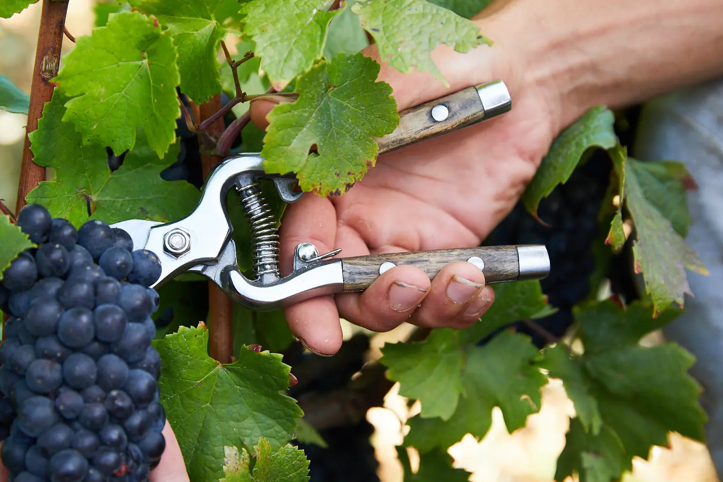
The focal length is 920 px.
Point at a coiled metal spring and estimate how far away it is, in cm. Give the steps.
Pixel: (260, 230)
Edges: (250, 182), (270, 273)
Size in the image = sqrt((270 - 250)**2 + (273 - 182)**2) = 93 px
True size ~ 3.9 cm
Depth = focal length * true size / size in the image = 920 * 3.9 / 93 = 38.6 cm
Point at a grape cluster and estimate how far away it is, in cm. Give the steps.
Pixel: (562, 240)
Edges: (538, 347), (598, 150)
Size in the image = sqrt((598 - 538)**2 + (347 - 150)**2) = 206 px
True size ~ 11.3 cm
Depth = focal length * true size / size in the image = 920 * 11.3 / 206 = 50.5 cm
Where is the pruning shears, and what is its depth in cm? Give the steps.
Pixel: (310, 266)
Edges: (136, 248), (542, 248)
Size in the image = 542 - 136 = 406 px
True size ~ 16.9 cm
Depth = focal length * true size / size in the image = 920 * 16.9 / 406 = 38.3 cm
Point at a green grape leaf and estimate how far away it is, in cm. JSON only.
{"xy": [621, 393], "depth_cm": 47.7}
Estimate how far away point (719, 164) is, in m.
0.493
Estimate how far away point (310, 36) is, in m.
0.327
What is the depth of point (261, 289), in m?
0.378
